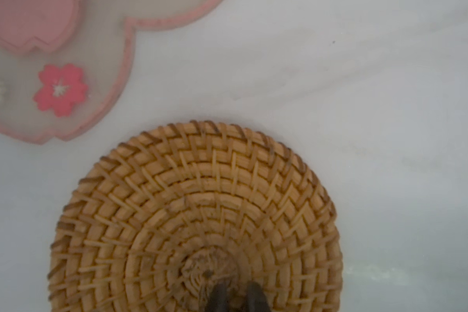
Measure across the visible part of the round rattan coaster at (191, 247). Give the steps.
Actual span: about 10.1 cm
Edges: (49, 269), (339, 239)
Span in the image = sqrt((339 - 49)^2 + (269 - 239)^2) = 292 px
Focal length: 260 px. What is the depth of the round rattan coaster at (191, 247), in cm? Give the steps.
Depth = focal length * actual span / span in the image = 260 * 10.1 / 292 = 9.0 cm
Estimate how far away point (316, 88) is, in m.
0.104
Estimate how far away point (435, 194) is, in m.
0.110
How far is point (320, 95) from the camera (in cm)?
10.4
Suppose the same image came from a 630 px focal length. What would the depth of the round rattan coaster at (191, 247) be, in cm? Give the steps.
Depth = focal length * actual span / span in the image = 630 * 10.1 / 292 = 21.8 cm
